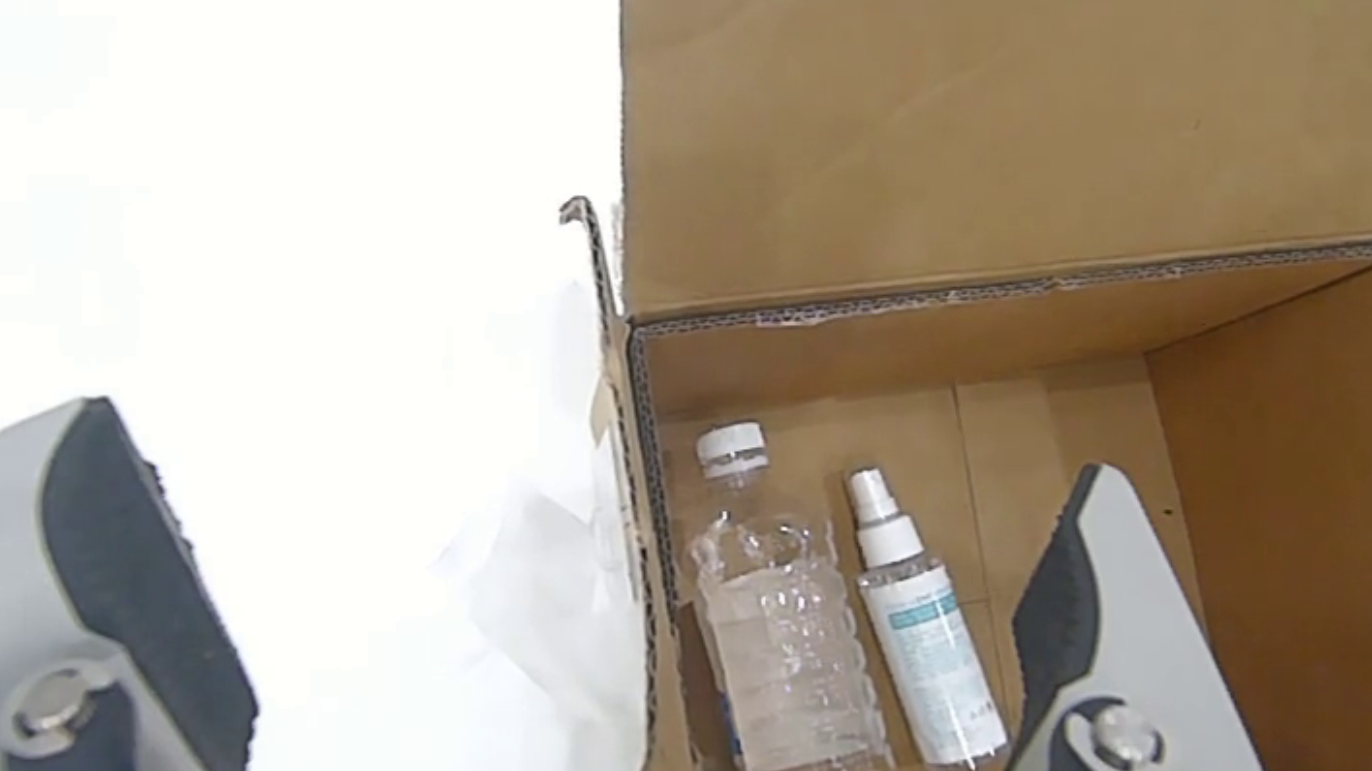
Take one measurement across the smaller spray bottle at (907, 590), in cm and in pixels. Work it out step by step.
True span ≈ 13.9 cm
Opposite edges: (864, 470), (971, 769)
Span in pixels = √((971 − 864)² + (769 − 470)²) = 318 px
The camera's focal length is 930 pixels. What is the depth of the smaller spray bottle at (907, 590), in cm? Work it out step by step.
Distance = focal length × true span / span in pixels = 930 × 13.9 / 318 = 40.7 cm
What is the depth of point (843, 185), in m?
0.27
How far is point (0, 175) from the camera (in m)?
0.44
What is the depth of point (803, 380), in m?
0.40
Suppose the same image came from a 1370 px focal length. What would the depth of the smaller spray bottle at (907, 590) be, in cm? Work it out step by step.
Distance = focal length × true span / span in pixels = 1370 × 13.9 / 318 = 59.9 cm
